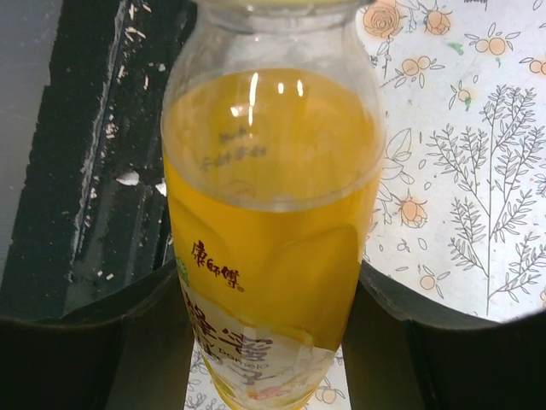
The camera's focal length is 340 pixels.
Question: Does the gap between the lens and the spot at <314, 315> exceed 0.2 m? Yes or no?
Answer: No.

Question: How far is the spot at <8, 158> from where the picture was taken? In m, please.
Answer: Its depth is about 0.266 m.

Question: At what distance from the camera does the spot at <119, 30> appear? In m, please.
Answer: That's 0.269 m.

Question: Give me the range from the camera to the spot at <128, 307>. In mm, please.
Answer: Roughly 80 mm.

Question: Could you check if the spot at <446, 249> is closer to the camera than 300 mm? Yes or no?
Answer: Yes.

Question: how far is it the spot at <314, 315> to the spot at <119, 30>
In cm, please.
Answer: 28.3 cm

